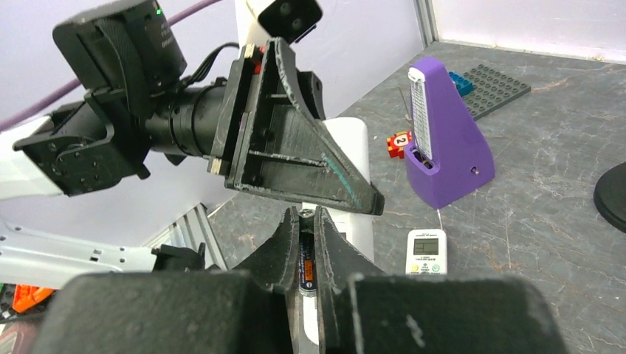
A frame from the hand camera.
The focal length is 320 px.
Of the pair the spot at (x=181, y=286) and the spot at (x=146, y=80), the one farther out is the spot at (x=146, y=80).
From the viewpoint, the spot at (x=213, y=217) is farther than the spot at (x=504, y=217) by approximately 278 millimeters.
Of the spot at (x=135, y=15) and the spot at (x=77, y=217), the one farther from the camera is the spot at (x=77, y=217).
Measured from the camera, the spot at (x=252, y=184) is 200 millimeters away.
